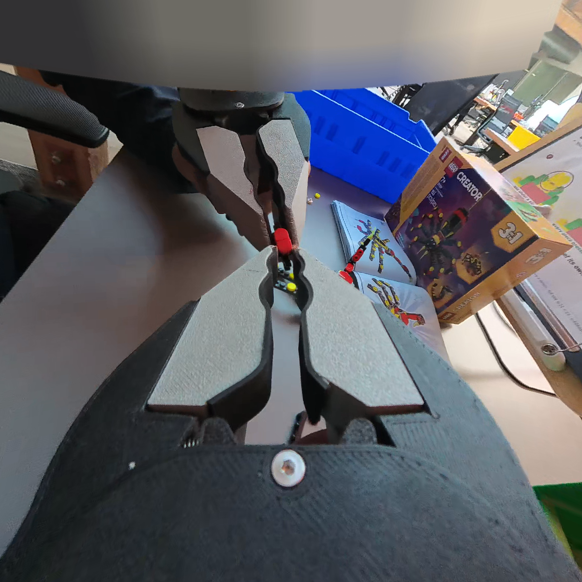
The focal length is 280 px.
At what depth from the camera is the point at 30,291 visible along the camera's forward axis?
0.184 meters

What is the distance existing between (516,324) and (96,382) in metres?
0.394

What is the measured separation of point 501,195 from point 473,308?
12.5 centimetres

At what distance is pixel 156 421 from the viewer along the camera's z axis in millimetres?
62

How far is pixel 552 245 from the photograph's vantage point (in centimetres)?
25.2

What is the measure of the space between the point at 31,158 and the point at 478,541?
65.30 inches

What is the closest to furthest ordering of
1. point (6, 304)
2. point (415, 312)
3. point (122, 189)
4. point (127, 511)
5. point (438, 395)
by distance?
point (127, 511) < point (438, 395) < point (6, 304) < point (122, 189) < point (415, 312)

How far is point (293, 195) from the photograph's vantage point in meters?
0.160

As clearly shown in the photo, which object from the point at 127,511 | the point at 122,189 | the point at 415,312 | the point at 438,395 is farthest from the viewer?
the point at 415,312

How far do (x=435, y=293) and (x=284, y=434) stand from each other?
0.812 feet

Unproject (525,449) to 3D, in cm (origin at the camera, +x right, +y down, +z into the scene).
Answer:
(22.7, 15.3, 28.6)

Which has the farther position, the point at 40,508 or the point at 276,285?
the point at 276,285

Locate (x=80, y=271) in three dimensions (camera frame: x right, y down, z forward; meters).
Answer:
(-0.156, -0.015, 0.205)

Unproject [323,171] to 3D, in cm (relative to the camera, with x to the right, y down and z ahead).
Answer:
(5.7, -20.9, 47.6)

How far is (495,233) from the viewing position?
0.279 metres

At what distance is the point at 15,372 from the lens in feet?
0.519

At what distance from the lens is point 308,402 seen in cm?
7.9

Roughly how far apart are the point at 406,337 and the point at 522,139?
2756 millimetres

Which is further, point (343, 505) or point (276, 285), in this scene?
point (276, 285)

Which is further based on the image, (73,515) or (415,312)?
(415,312)

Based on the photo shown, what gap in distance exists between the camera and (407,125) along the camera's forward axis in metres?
0.575

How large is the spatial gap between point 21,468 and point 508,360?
45.4cm

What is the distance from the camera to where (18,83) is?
1.138 feet
